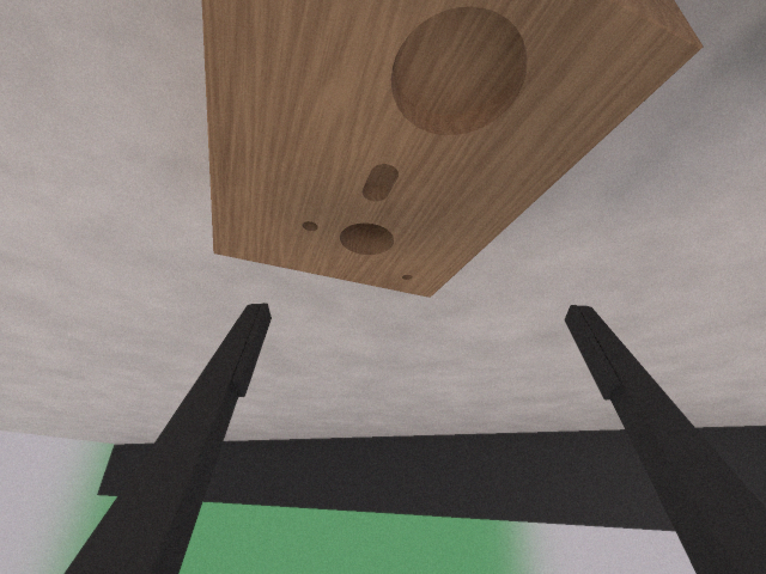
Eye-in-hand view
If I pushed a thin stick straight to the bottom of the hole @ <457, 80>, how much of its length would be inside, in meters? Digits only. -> 0.010
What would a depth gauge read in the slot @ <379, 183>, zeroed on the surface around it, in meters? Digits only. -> 0.008
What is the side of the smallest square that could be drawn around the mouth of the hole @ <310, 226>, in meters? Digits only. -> 0.007
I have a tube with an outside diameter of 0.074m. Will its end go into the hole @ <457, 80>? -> Nope
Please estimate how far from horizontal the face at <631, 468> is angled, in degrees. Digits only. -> 90
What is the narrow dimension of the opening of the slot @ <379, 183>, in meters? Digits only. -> 0.010
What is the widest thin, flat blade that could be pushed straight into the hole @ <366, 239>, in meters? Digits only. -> 0.024
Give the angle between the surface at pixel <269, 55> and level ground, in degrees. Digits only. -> 0
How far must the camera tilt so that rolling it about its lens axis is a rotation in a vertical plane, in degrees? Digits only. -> 28
